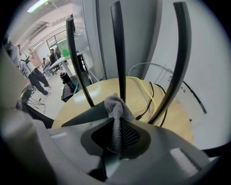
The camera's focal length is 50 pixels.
How far away does the cloth seen at [114, 108] sit from the point where this was shot in mm? Number only.
Answer: 107
Which is farther from the spot the photo was taken from, the surface at [81, 122] or the surface at [94, 73]?
Answer: surface at [94, 73]
Where along the depth axis is the surface at [130, 91], counting from the camera in mm? Number only.
Answer: 209
